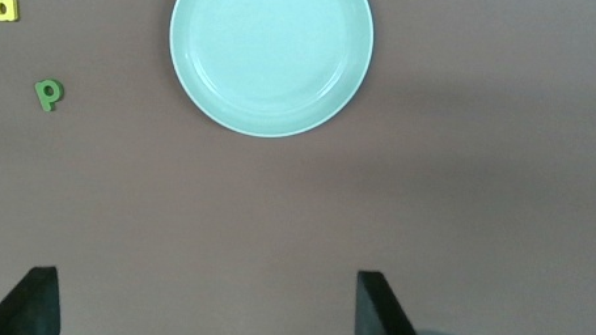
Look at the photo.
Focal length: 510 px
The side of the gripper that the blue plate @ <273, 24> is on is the right.
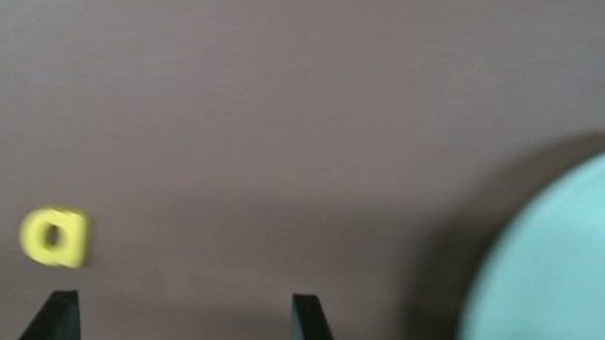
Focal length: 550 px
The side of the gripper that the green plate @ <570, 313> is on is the right.
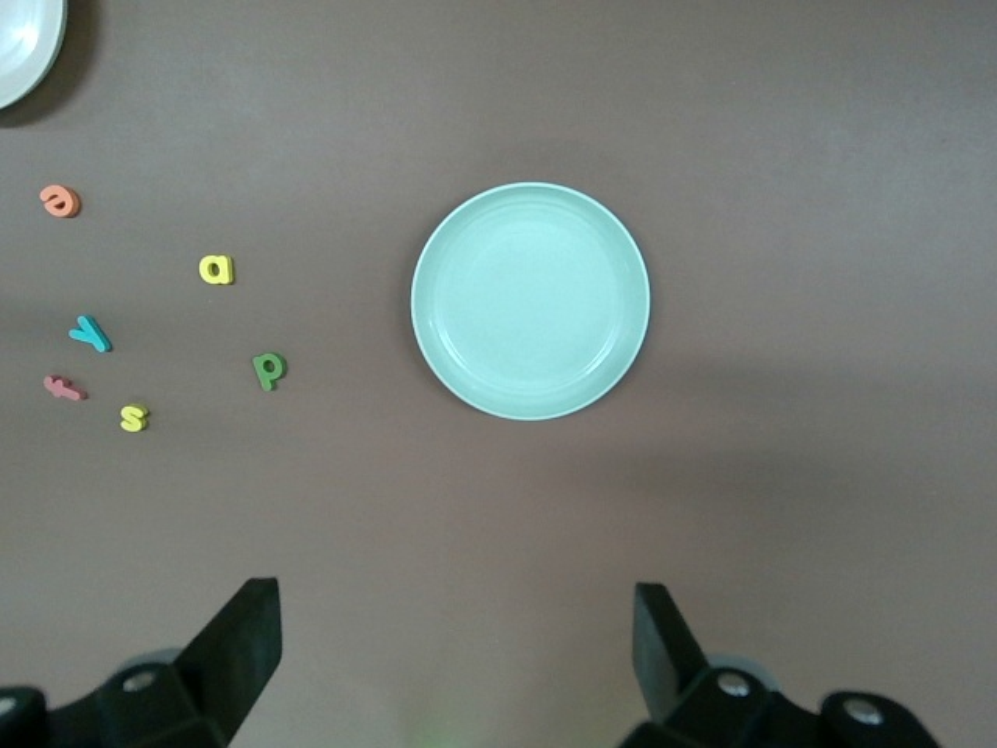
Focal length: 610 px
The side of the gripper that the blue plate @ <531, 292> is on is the right.
